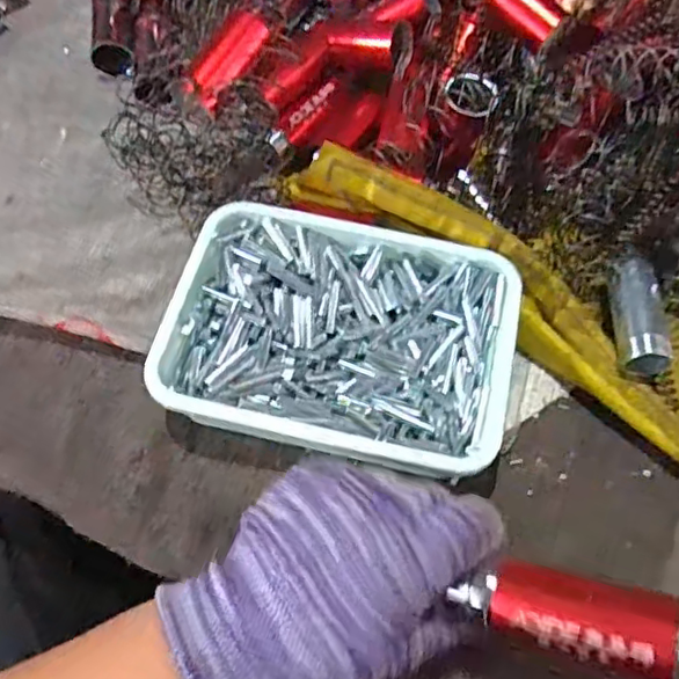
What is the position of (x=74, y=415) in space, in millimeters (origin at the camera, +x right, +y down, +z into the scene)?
(-141, 40, 358)

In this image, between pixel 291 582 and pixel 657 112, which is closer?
pixel 291 582

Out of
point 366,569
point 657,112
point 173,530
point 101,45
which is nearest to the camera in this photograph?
point 366,569

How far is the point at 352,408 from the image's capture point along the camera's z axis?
34.3cm

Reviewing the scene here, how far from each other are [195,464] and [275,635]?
0.123m

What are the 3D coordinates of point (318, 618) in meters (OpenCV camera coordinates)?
(-0.008, 0.100, 0.242)

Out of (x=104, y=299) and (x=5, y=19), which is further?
(x=5, y=19)

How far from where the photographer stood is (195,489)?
13.50 inches

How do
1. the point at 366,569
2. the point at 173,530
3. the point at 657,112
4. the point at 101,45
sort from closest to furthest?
the point at 366,569 < the point at 173,530 < the point at 657,112 < the point at 101,45

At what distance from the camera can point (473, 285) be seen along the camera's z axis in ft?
1.191

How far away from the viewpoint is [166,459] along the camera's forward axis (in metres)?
0.348

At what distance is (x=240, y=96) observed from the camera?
0.397 meters

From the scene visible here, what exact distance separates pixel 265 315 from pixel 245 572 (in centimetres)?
14.1

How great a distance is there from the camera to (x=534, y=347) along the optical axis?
0.368 metres

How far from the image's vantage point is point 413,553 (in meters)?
0.242

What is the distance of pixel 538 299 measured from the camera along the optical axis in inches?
14.63

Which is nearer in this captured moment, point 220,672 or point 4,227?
point 220,672

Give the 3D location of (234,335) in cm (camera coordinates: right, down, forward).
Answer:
(-5.4, -0.2, 34.7)

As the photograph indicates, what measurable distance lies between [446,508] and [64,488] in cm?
20.0

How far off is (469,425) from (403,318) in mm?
72

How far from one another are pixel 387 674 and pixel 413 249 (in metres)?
0.213

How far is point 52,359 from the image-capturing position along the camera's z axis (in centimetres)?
37.1

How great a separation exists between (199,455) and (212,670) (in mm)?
125
